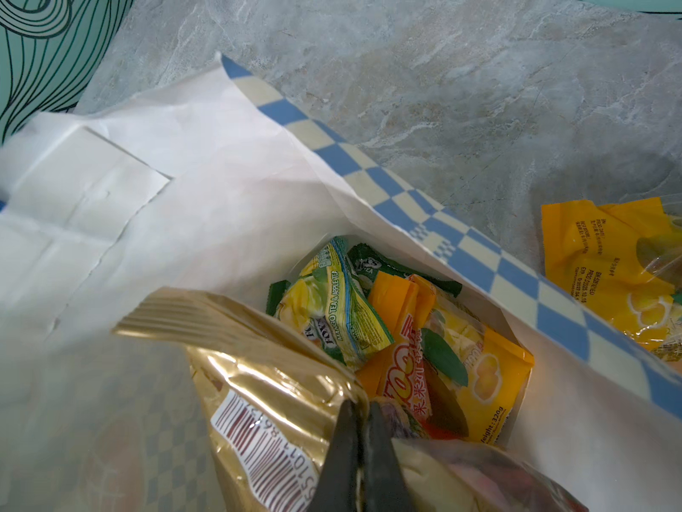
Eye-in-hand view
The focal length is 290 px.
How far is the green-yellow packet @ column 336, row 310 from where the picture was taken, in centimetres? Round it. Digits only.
22
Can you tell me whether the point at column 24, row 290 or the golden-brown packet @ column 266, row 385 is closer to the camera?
golden-brown packet @ column 266, row 385
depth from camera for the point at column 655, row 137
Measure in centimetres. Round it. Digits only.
28
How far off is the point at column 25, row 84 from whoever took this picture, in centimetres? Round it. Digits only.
47
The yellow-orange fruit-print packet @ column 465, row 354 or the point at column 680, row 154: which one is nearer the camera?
yellow-orange fruit-print packet @ column 465, row 354
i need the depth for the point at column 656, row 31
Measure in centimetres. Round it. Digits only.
30
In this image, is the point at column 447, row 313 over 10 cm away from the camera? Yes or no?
Yes
